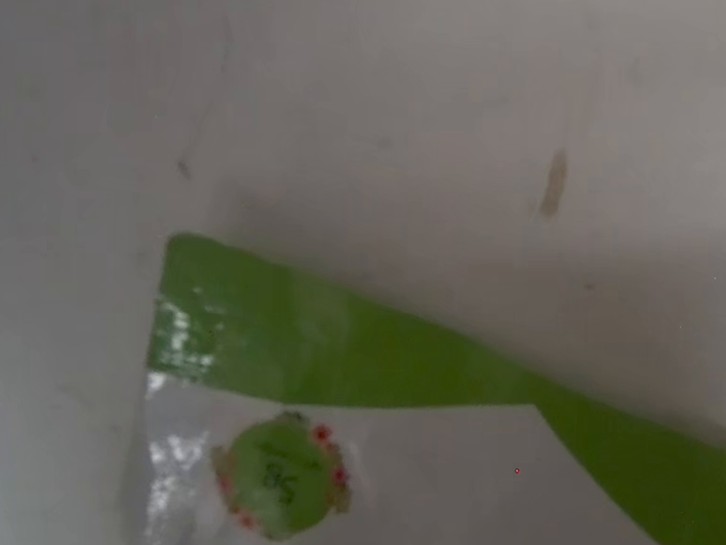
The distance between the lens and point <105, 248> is 10.4 cm.
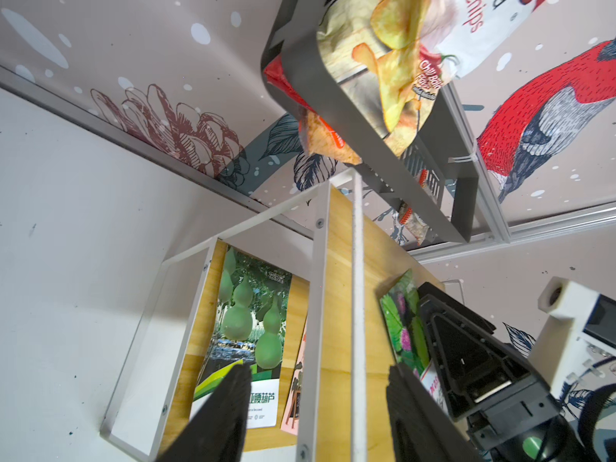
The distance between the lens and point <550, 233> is 65.5 cm.
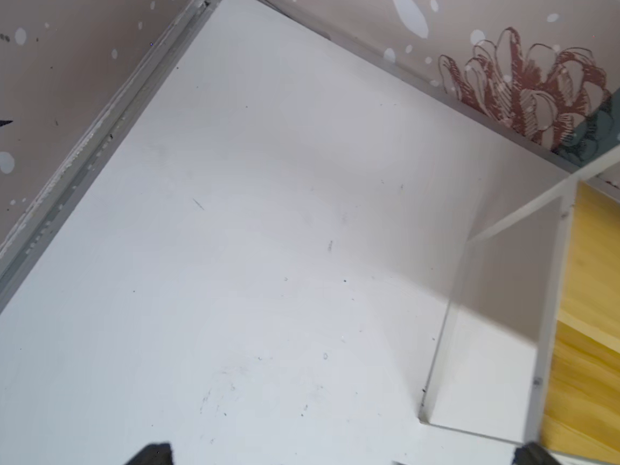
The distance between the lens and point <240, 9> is 49.1 cm.
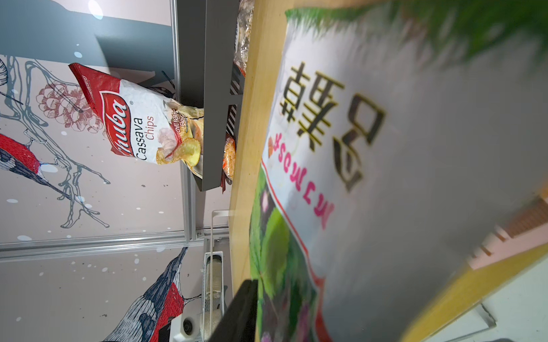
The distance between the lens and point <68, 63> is 40.8 cm.
